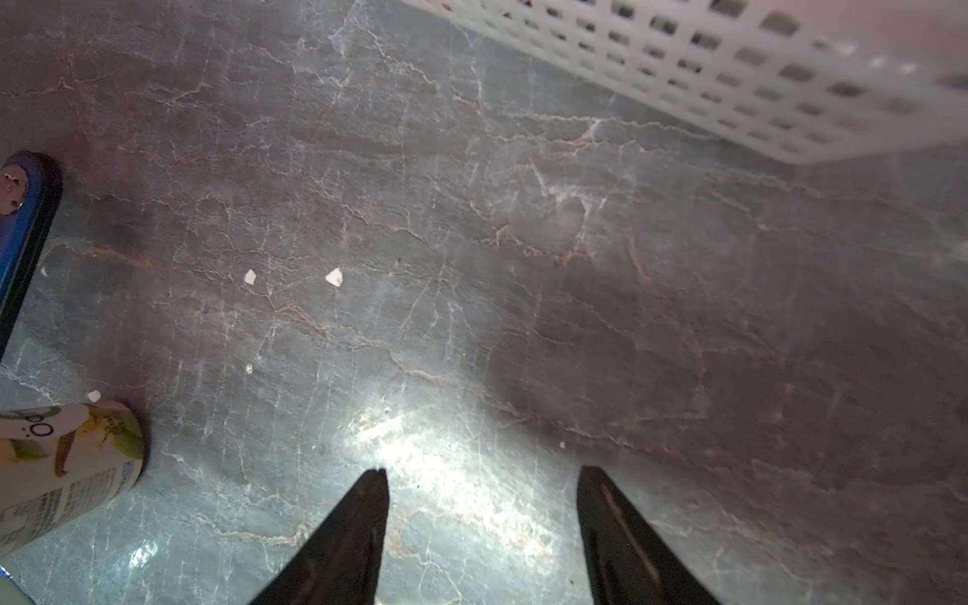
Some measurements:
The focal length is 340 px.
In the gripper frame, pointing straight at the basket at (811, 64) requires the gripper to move up.
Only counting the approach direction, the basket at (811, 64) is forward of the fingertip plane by 0.027 metres.
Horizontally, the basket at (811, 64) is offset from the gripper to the right.
